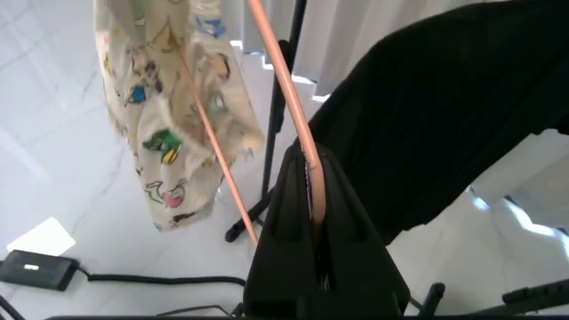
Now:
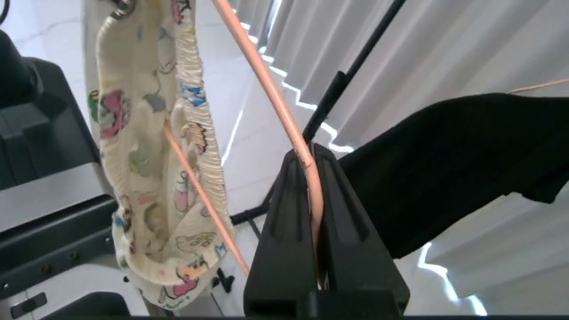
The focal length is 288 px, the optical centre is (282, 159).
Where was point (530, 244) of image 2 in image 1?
[549, 137]
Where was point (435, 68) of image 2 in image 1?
out of view
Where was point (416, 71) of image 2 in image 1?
out of view
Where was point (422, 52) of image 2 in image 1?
out of view
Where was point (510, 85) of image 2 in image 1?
out of view
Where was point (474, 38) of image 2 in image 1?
out of view
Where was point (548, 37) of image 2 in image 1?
out of view
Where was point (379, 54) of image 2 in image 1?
out of view
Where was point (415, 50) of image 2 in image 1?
out of view
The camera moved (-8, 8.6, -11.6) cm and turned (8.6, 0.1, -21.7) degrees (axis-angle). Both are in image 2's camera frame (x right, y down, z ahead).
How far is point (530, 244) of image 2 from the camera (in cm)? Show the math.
In image 1: (549, 137)
Lens distortion: too large to triangulate
Estimated depth: about 104.6 cm
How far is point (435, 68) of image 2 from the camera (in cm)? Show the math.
In image 1: out of view, so can't triangulate
Estimated depth: about 116.2 cm
